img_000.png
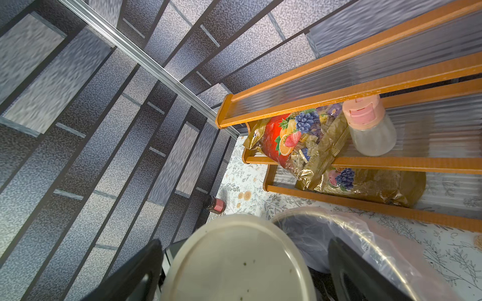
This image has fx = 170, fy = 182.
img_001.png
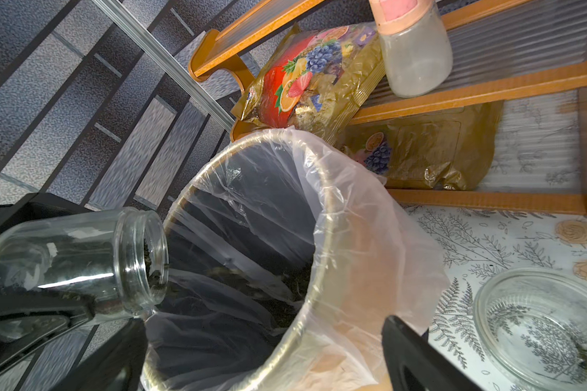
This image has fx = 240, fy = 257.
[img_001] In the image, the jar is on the right.
